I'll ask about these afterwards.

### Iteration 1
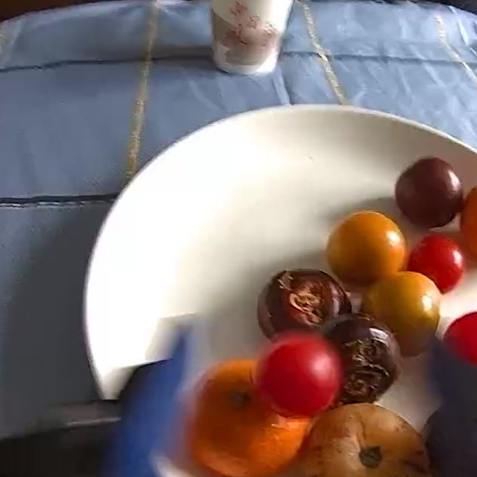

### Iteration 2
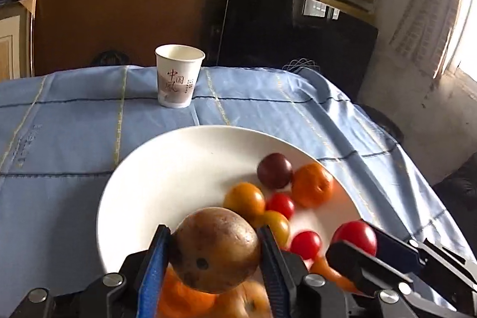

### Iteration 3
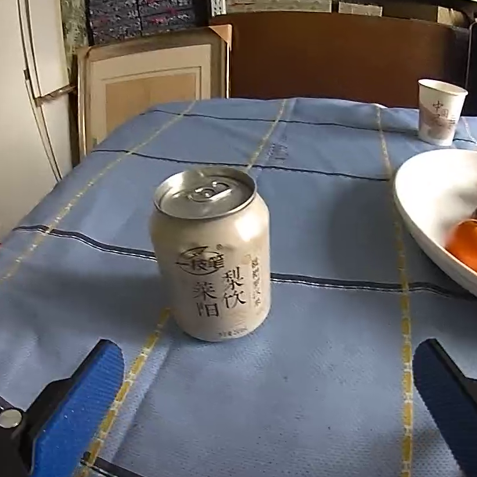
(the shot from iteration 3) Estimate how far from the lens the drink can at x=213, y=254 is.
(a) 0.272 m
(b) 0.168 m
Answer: b
